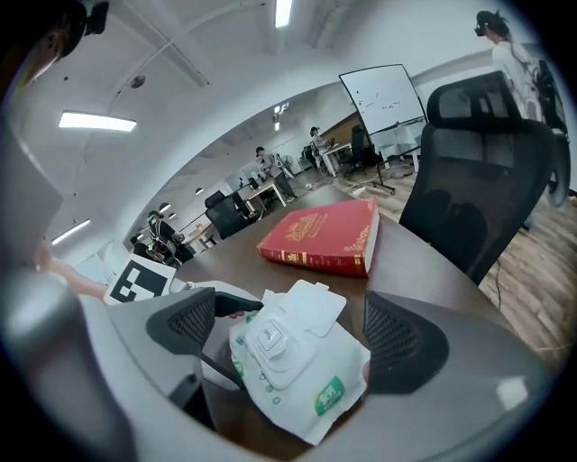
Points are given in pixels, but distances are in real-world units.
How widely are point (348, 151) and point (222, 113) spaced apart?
3.235 m

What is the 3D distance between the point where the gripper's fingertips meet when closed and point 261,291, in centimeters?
20.6

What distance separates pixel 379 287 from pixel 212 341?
0.327 meters

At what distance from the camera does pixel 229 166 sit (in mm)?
4025

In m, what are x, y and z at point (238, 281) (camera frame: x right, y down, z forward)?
(-0.143, 0.157, 0.360)

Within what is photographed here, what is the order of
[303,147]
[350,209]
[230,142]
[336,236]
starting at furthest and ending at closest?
[303,147]
[230,142]
[350,209]
[336,236]

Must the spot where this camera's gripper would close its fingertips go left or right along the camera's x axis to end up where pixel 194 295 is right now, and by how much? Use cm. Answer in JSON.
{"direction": "left", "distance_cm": 4.4}

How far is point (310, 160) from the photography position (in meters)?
4.633

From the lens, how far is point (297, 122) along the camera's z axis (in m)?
4.064

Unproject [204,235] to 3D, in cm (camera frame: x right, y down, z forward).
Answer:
(-140.4, 15.2, 205.8)

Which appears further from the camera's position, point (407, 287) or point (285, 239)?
point (285, 239)

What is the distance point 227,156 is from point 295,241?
15.340 ft

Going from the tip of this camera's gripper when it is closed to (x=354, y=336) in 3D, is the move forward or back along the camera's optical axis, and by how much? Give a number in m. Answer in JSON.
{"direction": "forward", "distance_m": 0.022}

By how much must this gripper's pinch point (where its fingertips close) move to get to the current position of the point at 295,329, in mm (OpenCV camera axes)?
(15, 72, 34)

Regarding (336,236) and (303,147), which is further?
(303,147)

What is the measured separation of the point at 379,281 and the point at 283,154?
5036 mm

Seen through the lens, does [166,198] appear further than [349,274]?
Yes

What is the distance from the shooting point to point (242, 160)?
4.045 m

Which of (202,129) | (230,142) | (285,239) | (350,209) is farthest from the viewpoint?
(230,142)

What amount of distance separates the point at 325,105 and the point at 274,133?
1.904m

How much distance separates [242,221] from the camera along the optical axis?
6.764ft

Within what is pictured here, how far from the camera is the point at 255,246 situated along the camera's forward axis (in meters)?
0.502

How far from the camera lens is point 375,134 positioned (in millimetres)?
2135

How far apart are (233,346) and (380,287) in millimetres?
232

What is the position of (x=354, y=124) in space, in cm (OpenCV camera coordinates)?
(176.9, -269.4, 292.8)

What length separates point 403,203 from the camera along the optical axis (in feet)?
4.443

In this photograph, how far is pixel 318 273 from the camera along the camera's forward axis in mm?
248
